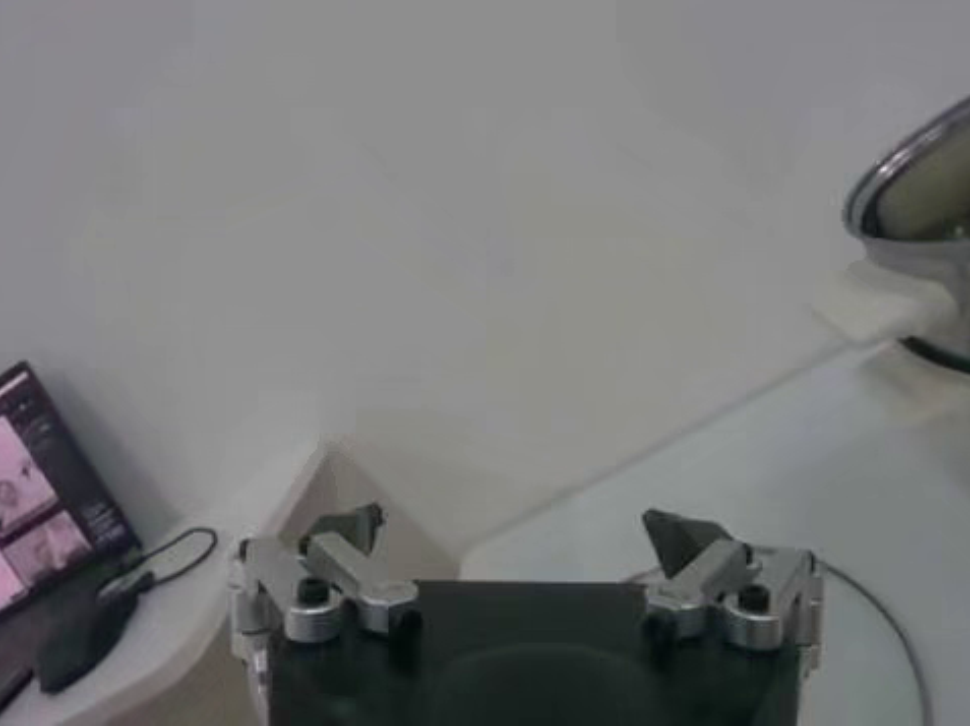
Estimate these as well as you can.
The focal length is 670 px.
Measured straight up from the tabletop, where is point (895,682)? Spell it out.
Zero centimetres.
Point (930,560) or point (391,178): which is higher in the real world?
Point (391,178).
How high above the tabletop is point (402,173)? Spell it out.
Thirty-nine centimetres.
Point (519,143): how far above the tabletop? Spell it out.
Thirty-five centimetres.
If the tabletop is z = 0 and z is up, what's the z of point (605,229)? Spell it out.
Twenty-four centimetres.
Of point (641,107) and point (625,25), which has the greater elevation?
Point (625,25).
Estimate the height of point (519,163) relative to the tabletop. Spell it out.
Thirty-four centimetres.
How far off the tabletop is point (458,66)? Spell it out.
Forty-four centimetres.
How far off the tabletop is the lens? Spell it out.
Thirty-seven centimetres.
